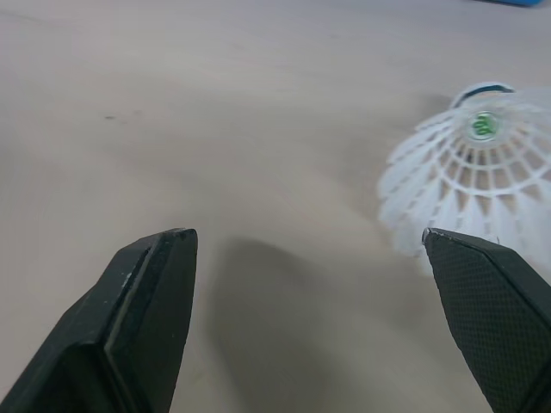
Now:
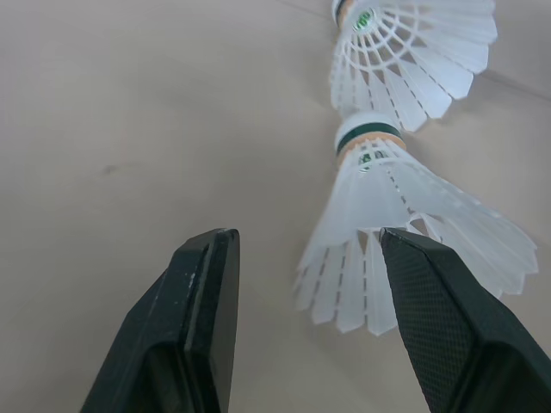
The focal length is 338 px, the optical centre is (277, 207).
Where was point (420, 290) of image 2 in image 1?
on the gripper
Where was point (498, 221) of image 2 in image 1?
out of view
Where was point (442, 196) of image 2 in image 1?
out of view
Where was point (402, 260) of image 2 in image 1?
on the gripper
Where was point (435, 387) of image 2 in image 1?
on the gripper
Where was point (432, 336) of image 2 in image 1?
on the gripper
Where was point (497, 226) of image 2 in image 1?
out of view
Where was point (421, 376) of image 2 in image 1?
on the gripper
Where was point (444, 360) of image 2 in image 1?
on the gripper
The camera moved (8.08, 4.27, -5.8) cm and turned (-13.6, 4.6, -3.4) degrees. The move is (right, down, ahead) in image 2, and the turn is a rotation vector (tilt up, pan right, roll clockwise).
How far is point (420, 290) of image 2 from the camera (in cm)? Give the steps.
In image 1: it moves with the camera, so can't triangulate
Depth by eye ≈ 7.5 cm
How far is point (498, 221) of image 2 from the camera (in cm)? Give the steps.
In image 1: out of view, so can't triangulate
Depth by eye ≈ 12.7 cm
